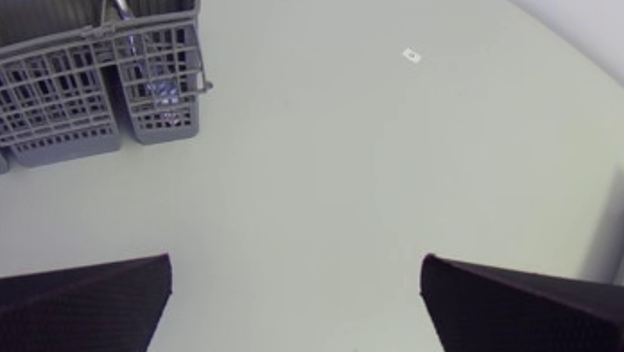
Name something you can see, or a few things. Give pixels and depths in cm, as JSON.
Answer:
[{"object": "basket", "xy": [51, 72], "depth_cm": 20.3}]

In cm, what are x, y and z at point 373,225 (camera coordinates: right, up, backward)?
(4.5, -3.6, -29.3)

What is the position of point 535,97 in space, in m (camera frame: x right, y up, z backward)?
(0.255, 0.087, -0.410)

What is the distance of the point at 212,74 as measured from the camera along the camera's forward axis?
1.126 feet

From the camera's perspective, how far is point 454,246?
0.295 meters

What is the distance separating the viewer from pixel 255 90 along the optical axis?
0.341 meters

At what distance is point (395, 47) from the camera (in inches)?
15.97

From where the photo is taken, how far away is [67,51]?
19.6 centimetres

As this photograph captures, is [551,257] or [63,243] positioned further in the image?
[551,257]

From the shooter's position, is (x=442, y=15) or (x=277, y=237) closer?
(x=277, y=237)

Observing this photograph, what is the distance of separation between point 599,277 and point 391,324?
0.712 ft

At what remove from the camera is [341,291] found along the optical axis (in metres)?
0.263

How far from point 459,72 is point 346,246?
241mm

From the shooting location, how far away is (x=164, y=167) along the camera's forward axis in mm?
288

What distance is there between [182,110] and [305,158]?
0.101 metres

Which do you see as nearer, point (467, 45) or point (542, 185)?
point (542, 185)

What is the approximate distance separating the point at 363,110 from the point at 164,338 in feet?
0.793

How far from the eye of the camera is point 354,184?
30.9cm
